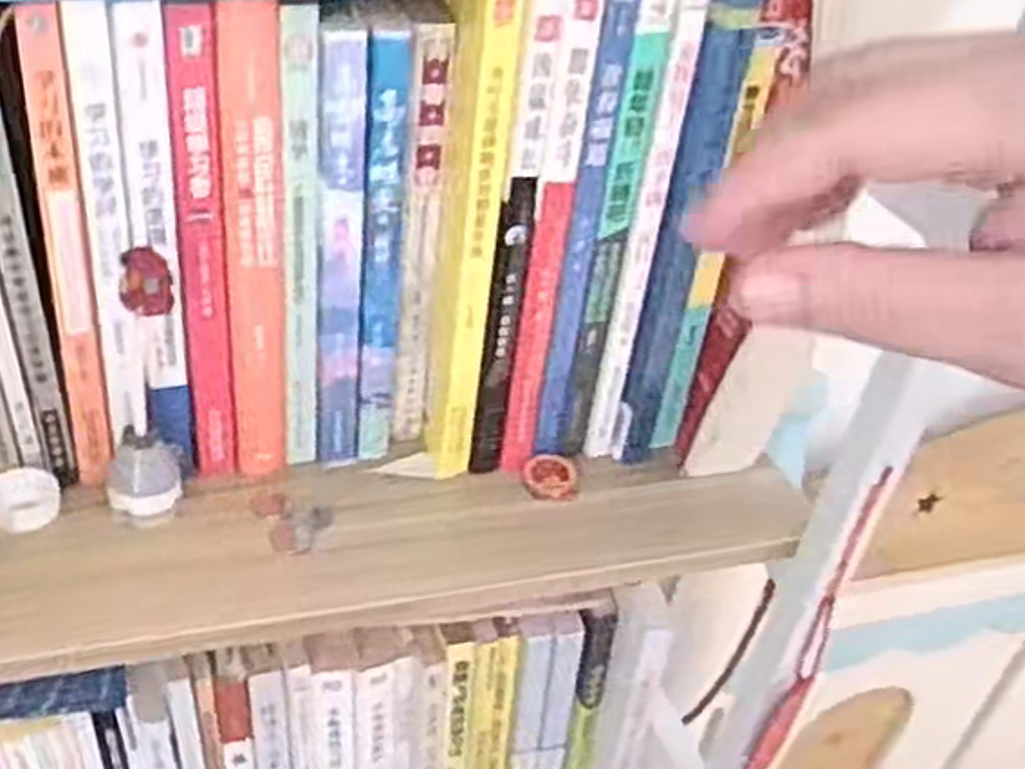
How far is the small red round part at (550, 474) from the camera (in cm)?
54.1
